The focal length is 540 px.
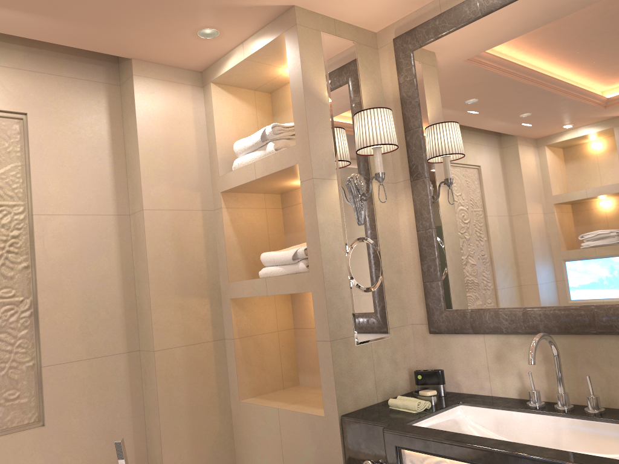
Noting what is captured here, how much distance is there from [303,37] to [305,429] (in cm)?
161

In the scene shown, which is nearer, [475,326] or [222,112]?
[475,326]

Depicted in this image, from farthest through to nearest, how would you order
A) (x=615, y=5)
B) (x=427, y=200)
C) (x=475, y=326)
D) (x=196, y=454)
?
1. (x=196, y=454)
2. (x=427, y=200)
3. (x=475, y=326)
4. (x=615, y=5)

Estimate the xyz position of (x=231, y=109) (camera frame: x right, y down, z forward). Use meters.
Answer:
(-0.40, -0.63, 2.75)

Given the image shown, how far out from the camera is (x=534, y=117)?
1931 millimetres

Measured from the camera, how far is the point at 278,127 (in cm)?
238

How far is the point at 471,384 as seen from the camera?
2.17 meters

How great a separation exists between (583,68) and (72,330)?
2237 mm

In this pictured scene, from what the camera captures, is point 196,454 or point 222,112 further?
point 222,112

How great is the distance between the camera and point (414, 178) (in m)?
2.31

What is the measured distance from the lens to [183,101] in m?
2.66

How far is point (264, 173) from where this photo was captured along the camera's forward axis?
2.36 meters

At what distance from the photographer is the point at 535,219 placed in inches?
76.1

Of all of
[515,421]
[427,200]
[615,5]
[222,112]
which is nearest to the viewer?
[615,5]

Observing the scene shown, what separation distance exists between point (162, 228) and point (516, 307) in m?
1.57

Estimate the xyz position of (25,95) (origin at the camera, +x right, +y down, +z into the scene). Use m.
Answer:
(-1.23, -0.59, 2.32)

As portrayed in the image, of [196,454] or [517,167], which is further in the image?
[196,454]

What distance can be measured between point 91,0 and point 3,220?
961mm

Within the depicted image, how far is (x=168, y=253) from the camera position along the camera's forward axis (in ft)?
8.20

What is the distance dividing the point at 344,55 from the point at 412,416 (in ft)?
4.94

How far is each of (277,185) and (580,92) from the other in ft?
4.45

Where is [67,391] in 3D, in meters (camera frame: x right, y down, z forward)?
(-1.03, 0.67, 2.27)

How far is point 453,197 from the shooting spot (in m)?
2.19
